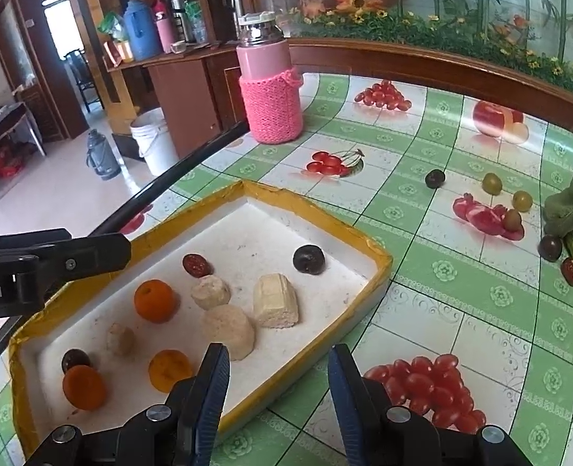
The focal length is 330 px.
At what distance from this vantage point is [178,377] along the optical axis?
19.3cm

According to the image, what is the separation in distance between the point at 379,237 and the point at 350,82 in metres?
0.33

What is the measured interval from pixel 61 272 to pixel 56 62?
3819 millimetres

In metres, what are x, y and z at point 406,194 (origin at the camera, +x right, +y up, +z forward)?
(0.131, 0.044, 0.339)

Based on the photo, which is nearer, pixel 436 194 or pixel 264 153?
pixel 436 194

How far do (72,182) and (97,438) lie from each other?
268.9cm

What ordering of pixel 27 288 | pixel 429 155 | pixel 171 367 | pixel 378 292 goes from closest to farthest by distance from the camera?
pixel 27 288 → pixel 171 367 → pixel 378 292 → pixel 429 155

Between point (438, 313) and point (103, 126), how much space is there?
3647mm

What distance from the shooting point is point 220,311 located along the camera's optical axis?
22.2 cm

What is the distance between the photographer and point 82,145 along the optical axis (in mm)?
2708

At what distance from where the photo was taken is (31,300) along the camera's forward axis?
0.264 ft

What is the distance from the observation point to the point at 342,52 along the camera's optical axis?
1081 millimetres

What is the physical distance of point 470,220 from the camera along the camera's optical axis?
0.30 m

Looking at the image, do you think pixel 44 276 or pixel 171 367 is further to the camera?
pixel 171 367

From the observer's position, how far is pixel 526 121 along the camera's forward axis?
0.35m

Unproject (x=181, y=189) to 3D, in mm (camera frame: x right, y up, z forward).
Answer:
(-132, 56, 393)

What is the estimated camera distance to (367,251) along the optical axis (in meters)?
0.24

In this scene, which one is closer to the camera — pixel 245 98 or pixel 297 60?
pixel 245 98

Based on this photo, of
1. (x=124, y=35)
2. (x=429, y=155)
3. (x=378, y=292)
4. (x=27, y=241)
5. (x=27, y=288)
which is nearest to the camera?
(x=27, y=288)

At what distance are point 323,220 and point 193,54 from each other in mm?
1359

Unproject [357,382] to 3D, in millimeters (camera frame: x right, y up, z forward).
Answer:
(22, -45, 91)

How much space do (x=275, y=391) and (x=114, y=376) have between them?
0.14 m

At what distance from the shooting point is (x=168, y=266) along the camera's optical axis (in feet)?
0.97
